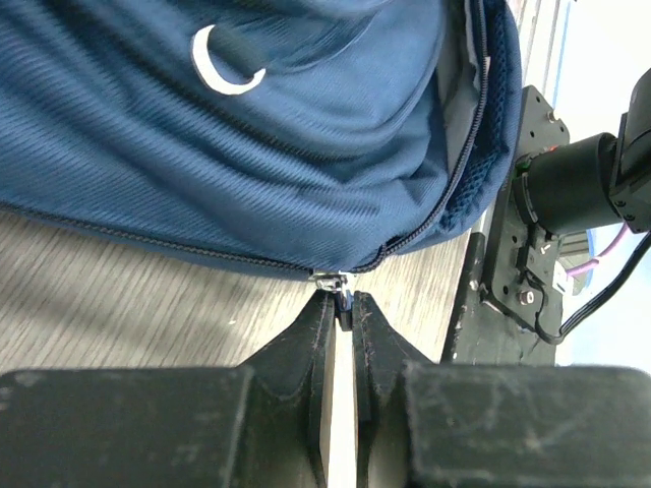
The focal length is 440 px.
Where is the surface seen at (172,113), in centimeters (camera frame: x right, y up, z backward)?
(-4.2, 3.6, -12.4)

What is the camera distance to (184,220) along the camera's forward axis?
13.6 cm

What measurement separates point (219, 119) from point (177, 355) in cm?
9.2

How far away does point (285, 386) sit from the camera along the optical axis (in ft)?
0.225

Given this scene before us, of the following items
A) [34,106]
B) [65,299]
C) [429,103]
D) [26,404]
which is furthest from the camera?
[429,103]

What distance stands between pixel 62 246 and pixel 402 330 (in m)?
0.164

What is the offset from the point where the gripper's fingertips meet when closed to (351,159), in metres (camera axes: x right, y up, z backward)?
(0.004, 0.048, -0.003)

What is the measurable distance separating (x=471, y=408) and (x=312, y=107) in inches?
4.77

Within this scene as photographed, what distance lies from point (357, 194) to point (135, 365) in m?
0.103

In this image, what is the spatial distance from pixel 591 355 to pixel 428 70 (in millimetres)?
309

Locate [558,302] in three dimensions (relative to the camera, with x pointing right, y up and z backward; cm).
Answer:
(17.8, -4.5, -32.4)

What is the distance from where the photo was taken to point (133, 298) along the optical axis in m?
0.164

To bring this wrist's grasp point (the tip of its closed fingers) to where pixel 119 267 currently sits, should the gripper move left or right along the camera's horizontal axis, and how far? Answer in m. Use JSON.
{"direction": "left", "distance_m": 0.080}

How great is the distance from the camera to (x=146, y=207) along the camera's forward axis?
13.1 centimetres

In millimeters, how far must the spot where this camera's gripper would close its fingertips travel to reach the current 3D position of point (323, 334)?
45

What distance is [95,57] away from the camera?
119 millimetres

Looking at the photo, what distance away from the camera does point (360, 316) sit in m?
0.113

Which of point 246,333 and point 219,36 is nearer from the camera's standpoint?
point 219,36

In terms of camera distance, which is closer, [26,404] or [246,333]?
[26,404]

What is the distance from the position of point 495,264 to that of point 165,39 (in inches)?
9.31

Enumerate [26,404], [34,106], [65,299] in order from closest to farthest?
[26,404], [34,106], [65,299]

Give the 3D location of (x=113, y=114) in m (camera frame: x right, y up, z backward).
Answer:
(-0.056, 0.035, -0.120)

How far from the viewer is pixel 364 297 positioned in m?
0.132

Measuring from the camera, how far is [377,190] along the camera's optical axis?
0.156 metres

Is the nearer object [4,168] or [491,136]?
[4,168]

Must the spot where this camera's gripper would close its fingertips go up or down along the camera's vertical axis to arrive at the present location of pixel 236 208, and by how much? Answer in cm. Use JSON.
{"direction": "up", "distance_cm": 2.9}

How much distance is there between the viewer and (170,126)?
4.91 inches
